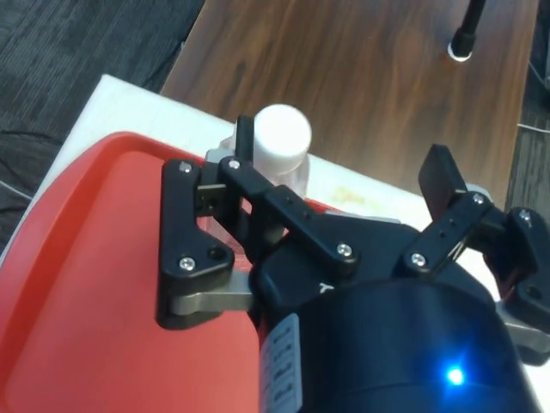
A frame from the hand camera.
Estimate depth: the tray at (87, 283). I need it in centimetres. 44.6
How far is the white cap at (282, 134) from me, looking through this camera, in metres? 0.269
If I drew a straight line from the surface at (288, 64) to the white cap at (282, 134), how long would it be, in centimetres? 35.5
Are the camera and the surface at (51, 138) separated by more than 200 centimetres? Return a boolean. False
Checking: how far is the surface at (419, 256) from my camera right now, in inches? 5.8
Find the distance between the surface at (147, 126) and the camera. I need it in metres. 0.511
